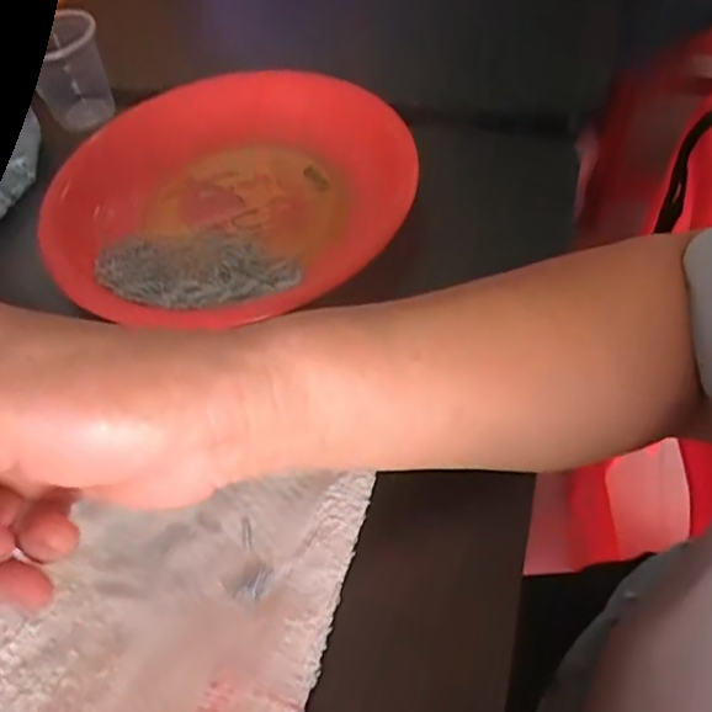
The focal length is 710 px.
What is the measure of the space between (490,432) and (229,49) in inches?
27.29

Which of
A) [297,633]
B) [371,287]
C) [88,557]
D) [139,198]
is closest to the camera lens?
[297,633]

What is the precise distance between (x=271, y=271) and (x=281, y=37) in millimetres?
478

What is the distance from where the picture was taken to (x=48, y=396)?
0.662 ft

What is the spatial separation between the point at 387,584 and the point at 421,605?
2.0cm

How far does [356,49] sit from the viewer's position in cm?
74.6

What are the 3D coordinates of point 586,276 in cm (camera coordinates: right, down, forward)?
(9.8, -3.4, 30.4)

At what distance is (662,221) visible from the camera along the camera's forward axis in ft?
3.422

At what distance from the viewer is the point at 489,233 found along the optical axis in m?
0.660

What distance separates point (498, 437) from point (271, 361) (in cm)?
10.4

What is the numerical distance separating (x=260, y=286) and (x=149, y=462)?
0.638 feet

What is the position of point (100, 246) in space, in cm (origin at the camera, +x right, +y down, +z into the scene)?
(-15.4, -6.6, 42.9)

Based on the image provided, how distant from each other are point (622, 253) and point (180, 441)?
0.206m

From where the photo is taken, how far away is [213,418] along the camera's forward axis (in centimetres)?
22.1

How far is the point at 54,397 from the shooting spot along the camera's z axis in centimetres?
20.2

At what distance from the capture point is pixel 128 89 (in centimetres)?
89.8

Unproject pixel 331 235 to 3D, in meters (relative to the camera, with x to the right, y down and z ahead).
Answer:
(-0.014, -0.072, 0.426)

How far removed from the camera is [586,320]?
0.287 meters

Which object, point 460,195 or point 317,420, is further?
point 460,195

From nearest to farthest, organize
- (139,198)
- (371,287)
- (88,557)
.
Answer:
1. (88,557)
2. (139,198)
3. (371,287)

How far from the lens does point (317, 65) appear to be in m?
0.794

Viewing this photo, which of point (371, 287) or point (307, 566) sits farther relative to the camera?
point (371, 287)

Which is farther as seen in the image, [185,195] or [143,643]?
[185,195]
